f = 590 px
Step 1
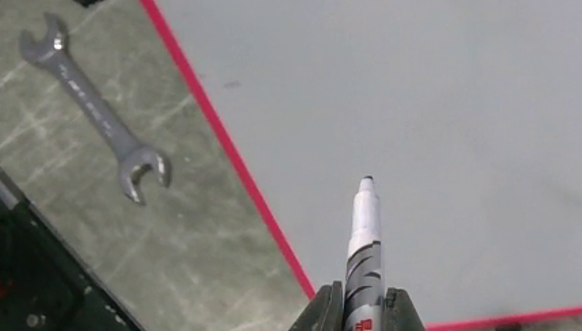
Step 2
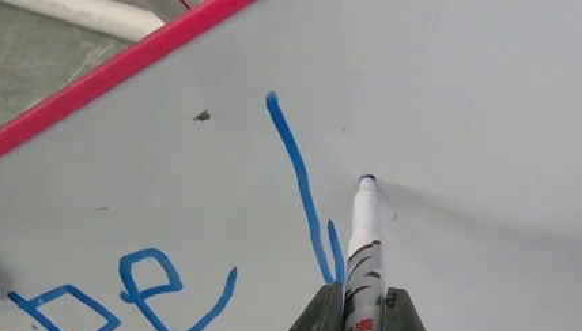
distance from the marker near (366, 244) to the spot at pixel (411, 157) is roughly 4.2 cm
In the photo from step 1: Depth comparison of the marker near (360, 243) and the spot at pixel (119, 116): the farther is the spot at pixel (119, 116).
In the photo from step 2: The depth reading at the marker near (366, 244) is 15.8 cm.
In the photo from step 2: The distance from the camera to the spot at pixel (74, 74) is 51.0 cm.
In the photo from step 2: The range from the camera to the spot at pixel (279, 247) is 20.1 cm.
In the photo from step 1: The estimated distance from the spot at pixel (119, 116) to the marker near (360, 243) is 40.5 cm.
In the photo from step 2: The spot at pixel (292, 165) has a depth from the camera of 18.6 cm.
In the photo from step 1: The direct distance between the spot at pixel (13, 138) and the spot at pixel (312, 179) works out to 37.4 cm.
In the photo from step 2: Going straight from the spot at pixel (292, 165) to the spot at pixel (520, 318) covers 11.7 cm.
